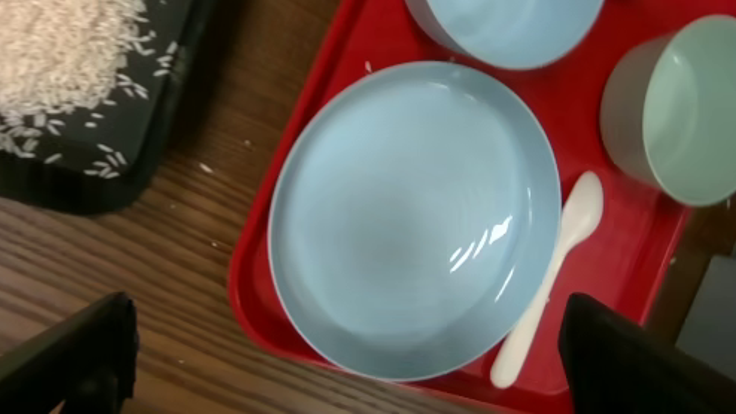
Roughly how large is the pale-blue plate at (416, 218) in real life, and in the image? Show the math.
Actual size ≈ 18.3 cm
Opposite edges: (375, 377), (453, 64)
Size in pixels = √((453 - 375)² + (377 - 64)²) = 323 px
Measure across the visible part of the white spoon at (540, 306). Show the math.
Actual size ≈ 15.6 cm
Opposite edges: (504, 387), (598, 178)
Size in pixels = √((598 - 504)² + (387 - 178)²) = 229 px
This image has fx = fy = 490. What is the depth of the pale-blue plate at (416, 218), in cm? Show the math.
Distance from the camera = focal length × actual size / size in pixels = 490 × 18.3 / 323 = 27.8 cm
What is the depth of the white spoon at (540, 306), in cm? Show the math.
Distance from the camera = focal length × actual size / size in pixels = 490 × 15.6 / 229 = 33.4 cm
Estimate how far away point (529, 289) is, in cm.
30.6
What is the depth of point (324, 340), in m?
0.269
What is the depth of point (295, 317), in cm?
25.6
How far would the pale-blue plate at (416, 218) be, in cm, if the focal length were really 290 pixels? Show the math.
Distance from the camera = focal length × actual size / size in pixels = 290 × 18.3 / 323 = 16.4 cm
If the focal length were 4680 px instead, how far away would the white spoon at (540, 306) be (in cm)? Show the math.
Distance from the camera = focal length × actual size / size in pixels = 4680 × 15.6 / 229 = 318.8 cm
